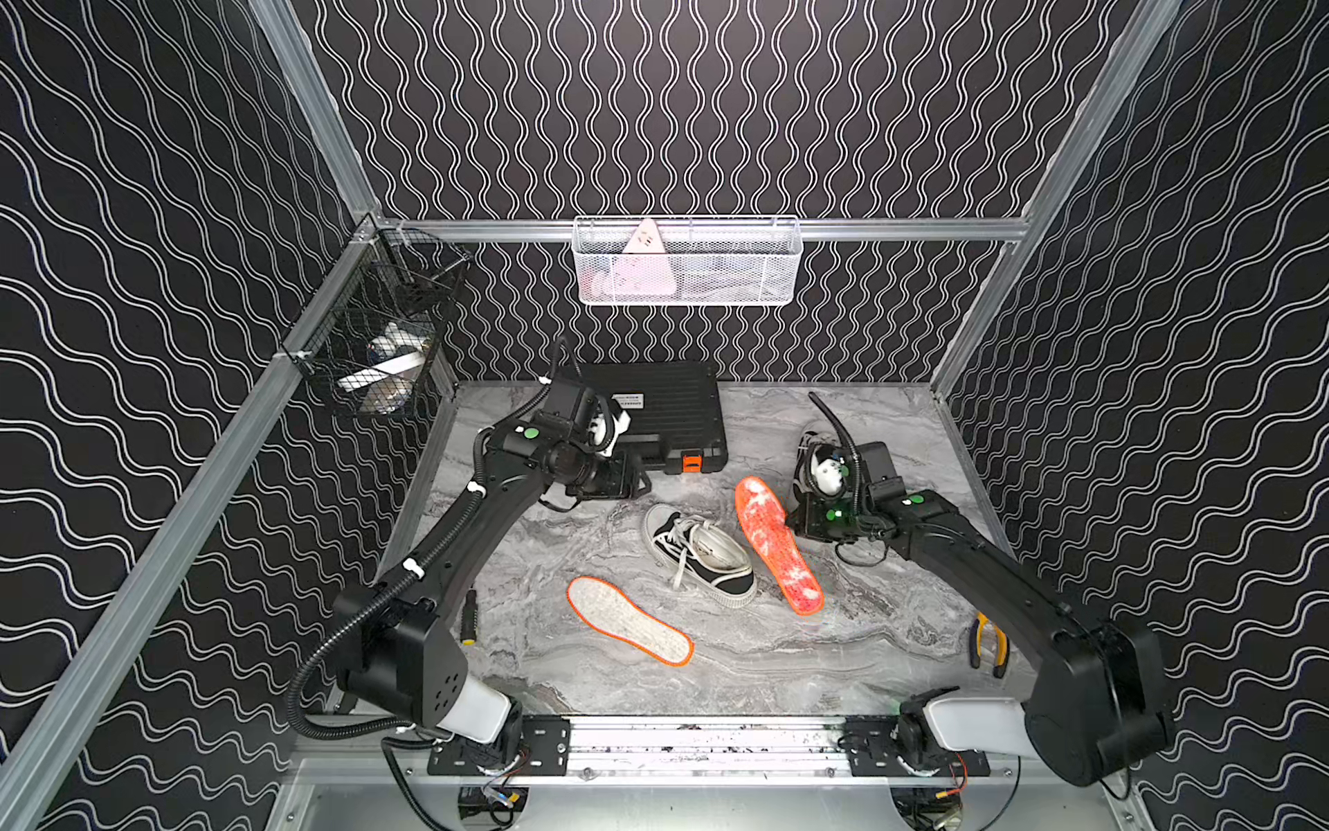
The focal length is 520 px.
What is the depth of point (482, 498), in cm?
50.7
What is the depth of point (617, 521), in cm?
100.4
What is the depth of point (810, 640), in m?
0.864
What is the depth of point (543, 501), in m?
0.651
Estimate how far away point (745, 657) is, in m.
0.846
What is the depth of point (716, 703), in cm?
80.0
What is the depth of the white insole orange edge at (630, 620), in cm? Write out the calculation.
Real size ≈ 24.5 cm
Endpoints: (568, 585), (692, 655)
Size in the image = √((692 − 568)² + (655 − 585)²) = 142 px
Distance from the camera = focal length × real size / size in the image = 520 × 24.5 / 142 = 89.7 cm
